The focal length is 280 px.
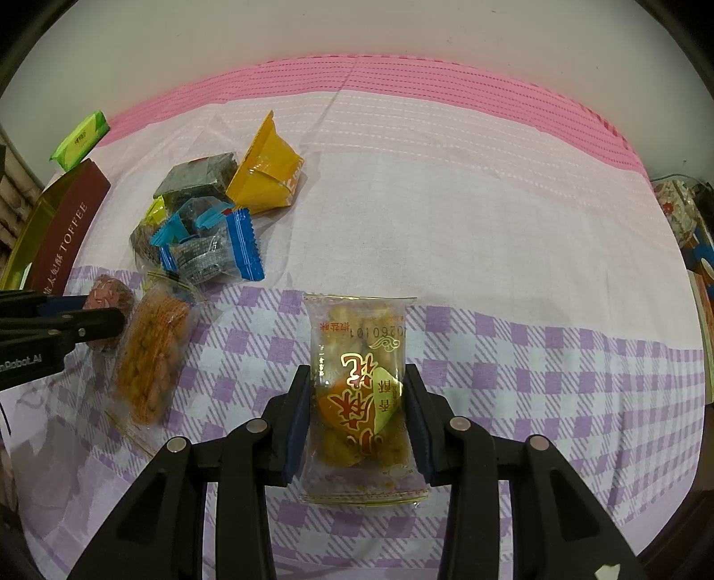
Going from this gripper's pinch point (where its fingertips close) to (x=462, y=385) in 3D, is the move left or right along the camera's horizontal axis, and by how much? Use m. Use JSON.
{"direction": "right", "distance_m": 0.050}

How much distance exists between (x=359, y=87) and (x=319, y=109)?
2.70 inches

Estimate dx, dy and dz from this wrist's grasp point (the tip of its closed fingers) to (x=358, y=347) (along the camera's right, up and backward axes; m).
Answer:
(0.000, 0.019, 0.019)

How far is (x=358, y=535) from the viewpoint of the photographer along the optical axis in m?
0.09

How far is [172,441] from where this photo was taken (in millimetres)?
64

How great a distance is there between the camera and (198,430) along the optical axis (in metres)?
0.11

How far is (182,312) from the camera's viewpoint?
0.393ft

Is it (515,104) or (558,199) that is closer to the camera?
(558,199)

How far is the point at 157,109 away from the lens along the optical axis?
0.28 m

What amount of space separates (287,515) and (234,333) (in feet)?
0.32

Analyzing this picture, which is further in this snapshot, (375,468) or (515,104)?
(515,104)

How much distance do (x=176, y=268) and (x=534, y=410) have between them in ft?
0.69

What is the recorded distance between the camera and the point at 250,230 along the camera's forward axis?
14.4cm

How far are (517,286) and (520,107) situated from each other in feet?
0.94

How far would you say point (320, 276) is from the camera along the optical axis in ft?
0.48

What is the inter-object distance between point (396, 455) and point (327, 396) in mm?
36

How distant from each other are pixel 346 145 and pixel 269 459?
0.694ft

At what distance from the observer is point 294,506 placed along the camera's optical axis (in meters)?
0.10

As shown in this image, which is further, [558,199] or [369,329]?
[558,199]

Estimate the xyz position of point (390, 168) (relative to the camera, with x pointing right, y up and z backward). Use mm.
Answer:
(25, 97, -180)

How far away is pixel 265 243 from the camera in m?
0.16

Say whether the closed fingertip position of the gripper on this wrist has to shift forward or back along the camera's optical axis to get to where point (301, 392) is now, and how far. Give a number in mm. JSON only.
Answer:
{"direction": "back", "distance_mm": 35}

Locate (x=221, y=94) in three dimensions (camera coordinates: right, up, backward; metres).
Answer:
(-0.185, 0.288, -0.263)

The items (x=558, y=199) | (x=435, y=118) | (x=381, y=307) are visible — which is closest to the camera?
(x=381, y=307)

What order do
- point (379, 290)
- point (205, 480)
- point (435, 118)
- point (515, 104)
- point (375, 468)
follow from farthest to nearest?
point (515, 104) → point (435, 118) → point (379, 290) → point (375, 468) → point (205, 480)

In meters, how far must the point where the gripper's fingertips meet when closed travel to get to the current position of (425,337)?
0.04

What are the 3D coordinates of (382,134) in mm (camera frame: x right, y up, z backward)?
(22, 142, -199)
